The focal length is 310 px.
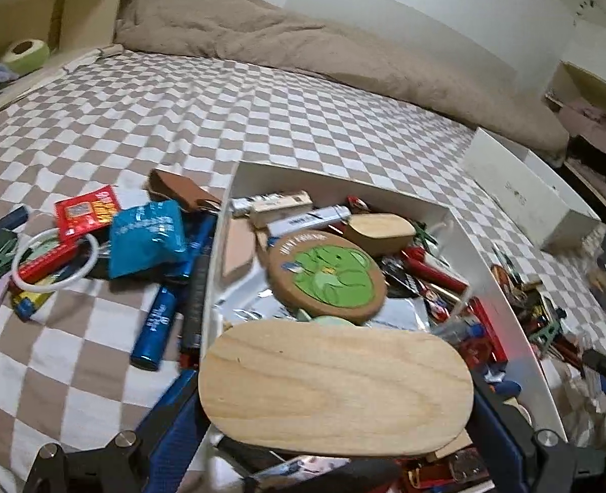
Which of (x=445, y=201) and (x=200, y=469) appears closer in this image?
(x=200, y=469)

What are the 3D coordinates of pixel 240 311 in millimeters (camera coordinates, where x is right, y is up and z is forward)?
(-41, -42, 197)

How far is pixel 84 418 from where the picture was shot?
13.3 centimetres

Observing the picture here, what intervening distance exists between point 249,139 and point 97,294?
350mm

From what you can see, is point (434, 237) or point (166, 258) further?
point (434, 237)

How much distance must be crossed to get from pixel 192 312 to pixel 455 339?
0.187 m

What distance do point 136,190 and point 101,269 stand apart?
119 mm

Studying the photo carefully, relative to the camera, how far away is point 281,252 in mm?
238

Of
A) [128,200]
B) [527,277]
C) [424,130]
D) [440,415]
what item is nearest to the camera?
[440,415]

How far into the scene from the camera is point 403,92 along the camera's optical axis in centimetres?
96.6

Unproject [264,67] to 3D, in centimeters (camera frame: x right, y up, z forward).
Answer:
(-13.5, 58.1, 88.5)

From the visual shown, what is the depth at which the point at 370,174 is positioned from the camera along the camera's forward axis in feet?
1.570

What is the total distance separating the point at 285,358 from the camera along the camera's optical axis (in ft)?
0.285

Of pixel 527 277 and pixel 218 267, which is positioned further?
pixel 527 277

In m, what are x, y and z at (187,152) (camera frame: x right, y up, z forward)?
(-0.162, 0.133, 0.401)

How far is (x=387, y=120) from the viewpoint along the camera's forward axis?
752mm

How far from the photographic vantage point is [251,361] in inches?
3.41

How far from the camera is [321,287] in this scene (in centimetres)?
22.1

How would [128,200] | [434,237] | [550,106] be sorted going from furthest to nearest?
[550,106], [434,237], [128,200]

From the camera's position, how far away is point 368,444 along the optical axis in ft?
0.226

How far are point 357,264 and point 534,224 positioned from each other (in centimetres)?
48.3

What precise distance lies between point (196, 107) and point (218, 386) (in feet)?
1.859

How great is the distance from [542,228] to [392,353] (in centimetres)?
59.4
